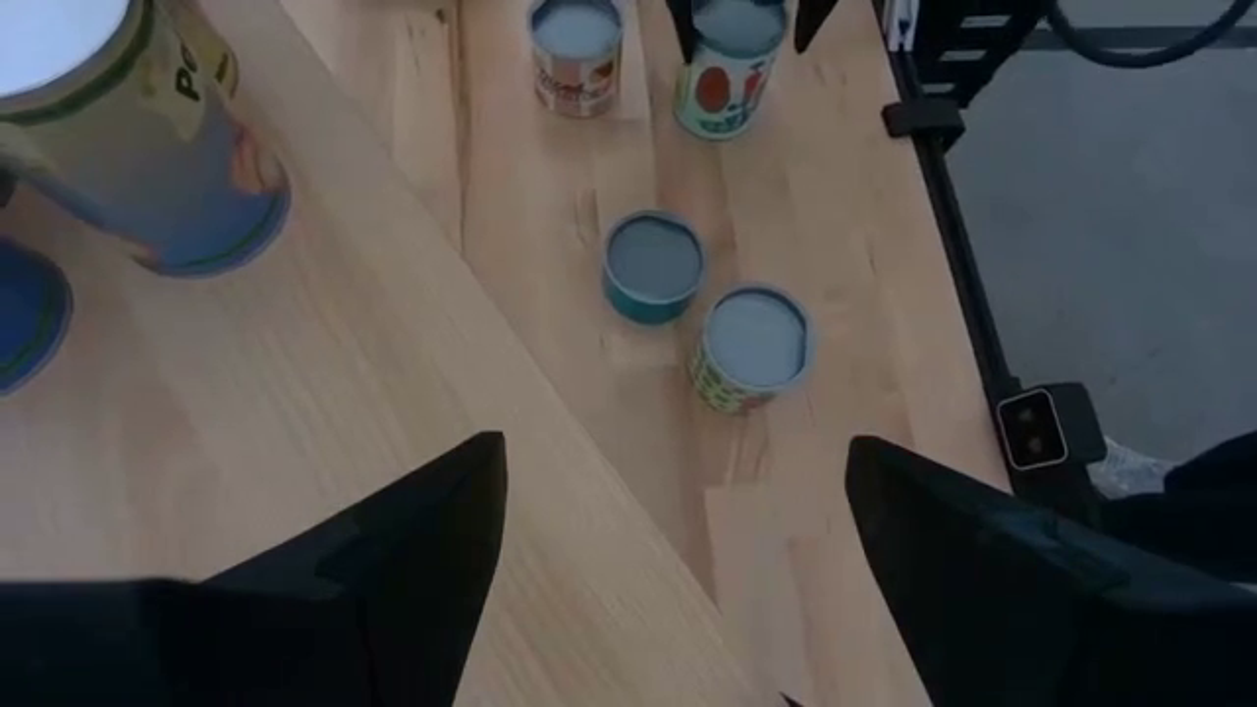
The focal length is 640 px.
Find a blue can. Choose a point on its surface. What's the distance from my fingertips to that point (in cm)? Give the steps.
Where the fingertips would meet: pixel (692, 471), depth ~ 11.0 cm
Blue can: pixel (653, 258), depth ~ 40.1 cm
Forward = object depth - fingertip depth = 40.1 - 11.0 = 29.1 cm
Right of the fingertips ~ 0.2 cm
Down from the fingertips ~ -8.3 cm
Total distance = sqrt(forward**2 + right**2 + down**2) = sqrt(29.1**2 + 0.2**2 + (-8.3)**2) = 30.3 cm
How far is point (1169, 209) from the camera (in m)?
1.418
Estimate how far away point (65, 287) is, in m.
0.241
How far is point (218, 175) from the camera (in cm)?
21.8
